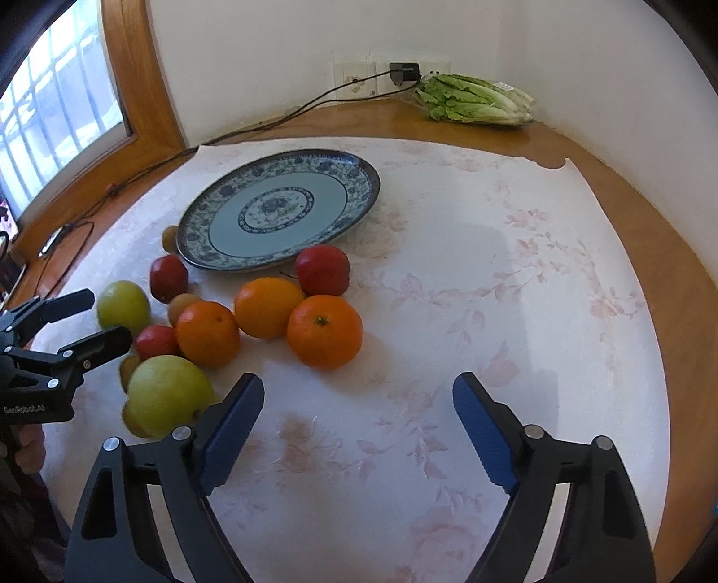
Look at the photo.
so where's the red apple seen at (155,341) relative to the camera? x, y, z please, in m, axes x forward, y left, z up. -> 0.123, 0.108, -0.020
